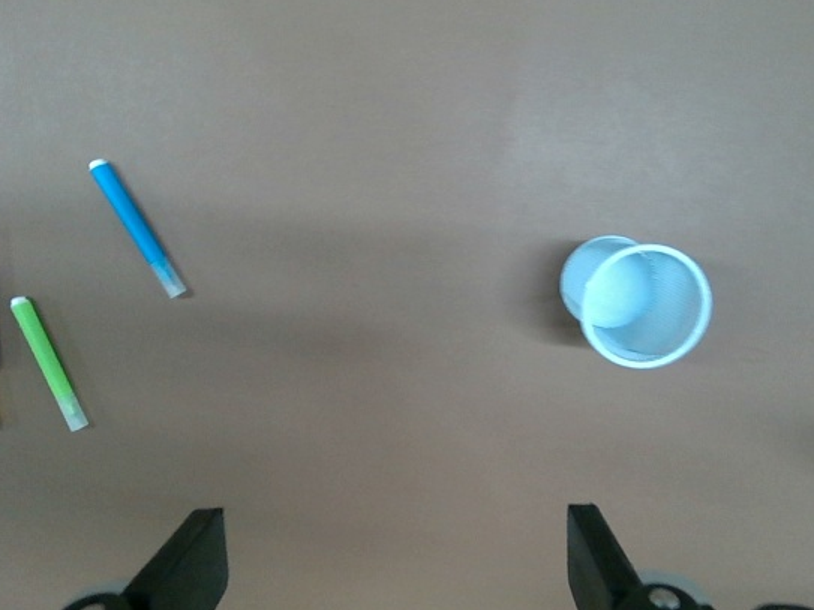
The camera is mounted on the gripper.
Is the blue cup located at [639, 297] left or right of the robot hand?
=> Compared with the jaws, the blue cup located at [639, 297] is off to the right.
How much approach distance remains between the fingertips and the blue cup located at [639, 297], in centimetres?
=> For the fingertips to be even with the blue cup located at [639, 297], the arm must advance 33.2 cm.
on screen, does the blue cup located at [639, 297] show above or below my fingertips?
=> The blue cup located at [639, 297] appears above the fingertips in the camera image.
